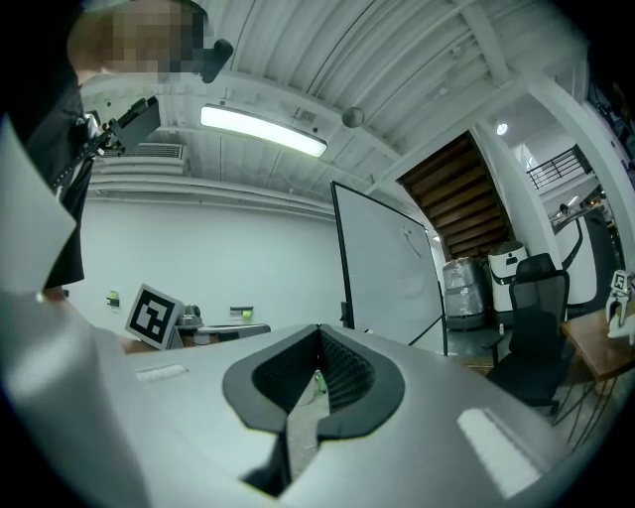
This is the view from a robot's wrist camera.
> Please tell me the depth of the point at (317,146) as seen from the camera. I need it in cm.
roughly 125.3 cm
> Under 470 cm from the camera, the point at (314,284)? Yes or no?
yes
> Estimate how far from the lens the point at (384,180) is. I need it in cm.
roughly 187.8 cm
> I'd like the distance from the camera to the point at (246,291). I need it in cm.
roughly 182.3 cm
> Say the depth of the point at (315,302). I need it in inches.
roughly 87.3 in
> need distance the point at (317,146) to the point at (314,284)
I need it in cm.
roughly 184.3 cm
